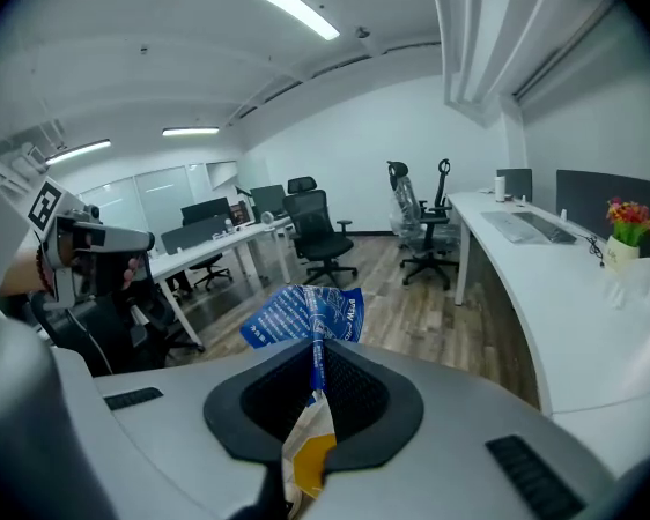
The distance between the lens and the spot at (371, 157) is 258 centimetres.
In terms of distance to the camera, between the spot at (346, 128) and the spot at (216, 190) the larger belongs to the spot at (216, 190).
From the lens, the spot at (418, 305) is about 133 centimetres away.
